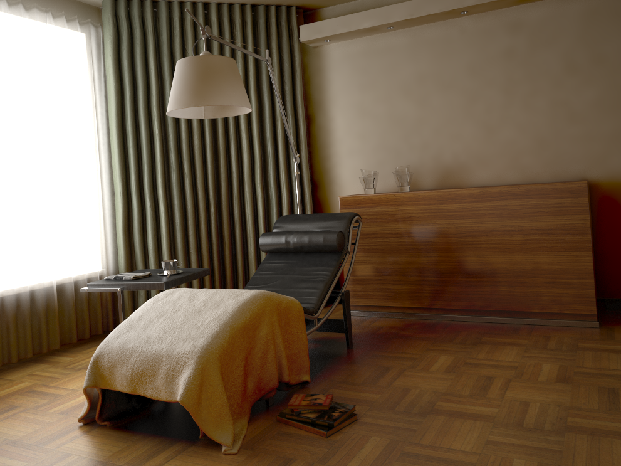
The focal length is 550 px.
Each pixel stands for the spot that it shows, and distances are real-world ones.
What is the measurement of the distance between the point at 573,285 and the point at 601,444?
162 centimetres

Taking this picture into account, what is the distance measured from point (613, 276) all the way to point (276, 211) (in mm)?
2447

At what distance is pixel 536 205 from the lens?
350cm

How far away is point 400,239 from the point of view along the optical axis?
3952 millimetres

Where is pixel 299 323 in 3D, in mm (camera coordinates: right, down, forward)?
(-53, 448, 2819)

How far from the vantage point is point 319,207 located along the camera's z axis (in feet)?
15.5

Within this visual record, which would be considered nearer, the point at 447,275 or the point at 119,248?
the point at 447,275

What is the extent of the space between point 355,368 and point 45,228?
2204mm

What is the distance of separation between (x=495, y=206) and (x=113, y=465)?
8.71 feet

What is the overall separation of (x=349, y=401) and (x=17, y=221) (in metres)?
2.36

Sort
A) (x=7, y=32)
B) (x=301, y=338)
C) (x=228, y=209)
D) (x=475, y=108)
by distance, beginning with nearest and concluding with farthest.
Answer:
1. (x=301, y=338)
2. (x=7, y=32)
3. (x=475, y=108)
4. (x=228, y=209)

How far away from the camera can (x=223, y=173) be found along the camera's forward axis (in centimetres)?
433

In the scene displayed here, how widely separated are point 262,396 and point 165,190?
6.94 feet

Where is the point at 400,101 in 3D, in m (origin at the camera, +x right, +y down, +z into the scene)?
(0.71, -1.03, 4.29)

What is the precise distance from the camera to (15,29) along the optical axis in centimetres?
347

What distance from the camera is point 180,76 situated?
2746 millimetres

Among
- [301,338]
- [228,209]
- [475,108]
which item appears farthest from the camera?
[228,209]

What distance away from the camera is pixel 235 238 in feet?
14.5

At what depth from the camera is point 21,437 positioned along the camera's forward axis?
2.44 m

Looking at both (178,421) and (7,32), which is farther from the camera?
(7,32)

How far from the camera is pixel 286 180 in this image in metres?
4.43

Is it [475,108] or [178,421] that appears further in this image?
[475,108]

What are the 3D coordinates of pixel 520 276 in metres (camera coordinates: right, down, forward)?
(1.35, 0.28, 3.60)
